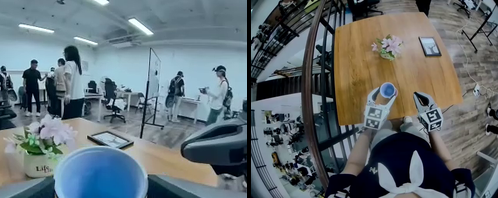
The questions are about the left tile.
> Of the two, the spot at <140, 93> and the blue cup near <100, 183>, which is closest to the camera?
Pretty sure it's the blue cup near <100, 183>.
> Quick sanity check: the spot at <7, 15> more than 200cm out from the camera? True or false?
True
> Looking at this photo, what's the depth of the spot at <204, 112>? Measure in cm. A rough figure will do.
Approximately 463cm.
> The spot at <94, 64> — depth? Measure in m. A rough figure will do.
I'd estimate 6.94m.
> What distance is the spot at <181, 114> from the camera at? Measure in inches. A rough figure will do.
Roughly 197in from the viewpoint.
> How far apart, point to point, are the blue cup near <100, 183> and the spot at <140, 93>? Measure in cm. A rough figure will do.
approx 538cm
